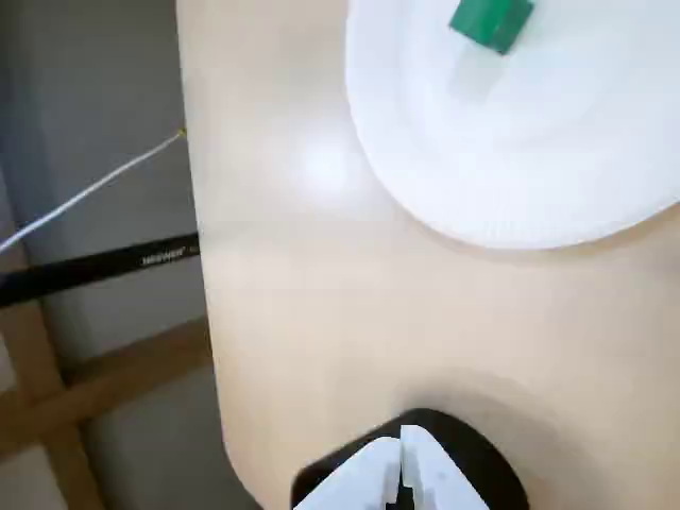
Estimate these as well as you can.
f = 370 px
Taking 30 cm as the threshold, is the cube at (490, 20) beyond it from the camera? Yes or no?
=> no
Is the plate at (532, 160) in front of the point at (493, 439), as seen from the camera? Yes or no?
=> yes
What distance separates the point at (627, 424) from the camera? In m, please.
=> That's 0.176 m.
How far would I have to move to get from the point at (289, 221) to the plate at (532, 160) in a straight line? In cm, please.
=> Looks like 17.9 cm.
